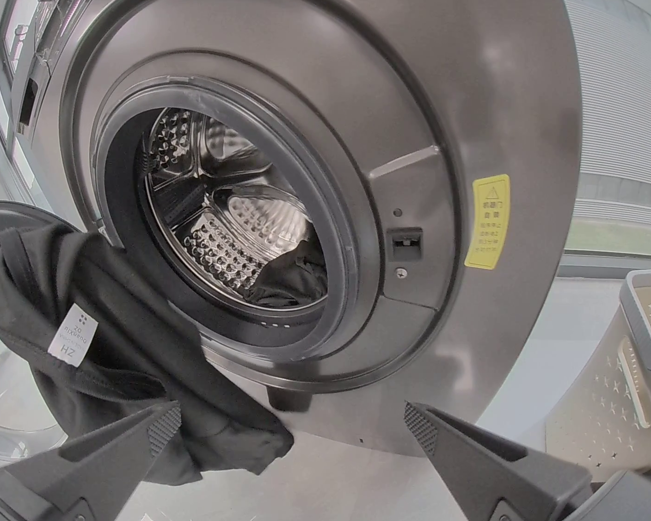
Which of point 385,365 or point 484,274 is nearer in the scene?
point 484,274

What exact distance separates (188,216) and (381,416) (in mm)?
514

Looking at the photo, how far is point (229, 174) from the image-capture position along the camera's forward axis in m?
0.496

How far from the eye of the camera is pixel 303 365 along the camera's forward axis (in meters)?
0.281

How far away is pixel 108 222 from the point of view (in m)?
0.234

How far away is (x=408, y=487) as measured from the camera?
326mm

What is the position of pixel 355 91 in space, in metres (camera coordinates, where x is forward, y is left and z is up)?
(0.108, -0.017, 0.084)

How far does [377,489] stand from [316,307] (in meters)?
0.385

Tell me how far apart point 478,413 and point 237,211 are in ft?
1.893

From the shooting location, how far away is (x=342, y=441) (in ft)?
1.378

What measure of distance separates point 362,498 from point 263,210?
62.4 centimetres

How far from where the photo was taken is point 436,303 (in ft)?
0.537

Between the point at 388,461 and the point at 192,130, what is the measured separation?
31.32 inches

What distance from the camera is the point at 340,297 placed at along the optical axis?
0.191 m

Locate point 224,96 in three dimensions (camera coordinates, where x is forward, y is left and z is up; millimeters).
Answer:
(124, 57, 102)

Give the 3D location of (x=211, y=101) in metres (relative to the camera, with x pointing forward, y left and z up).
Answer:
(0.125, 0.067, 0.101)

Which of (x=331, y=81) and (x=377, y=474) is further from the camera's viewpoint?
(x=377, y=474)

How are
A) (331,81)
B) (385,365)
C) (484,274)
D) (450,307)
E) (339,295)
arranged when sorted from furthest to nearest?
(385,365), (339,295), (450,307), (484,274), (331,81)

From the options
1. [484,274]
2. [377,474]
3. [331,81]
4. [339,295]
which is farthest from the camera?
[377,474]

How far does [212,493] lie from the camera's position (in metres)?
0.340

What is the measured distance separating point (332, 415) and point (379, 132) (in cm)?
38.3

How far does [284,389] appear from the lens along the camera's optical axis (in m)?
0.323
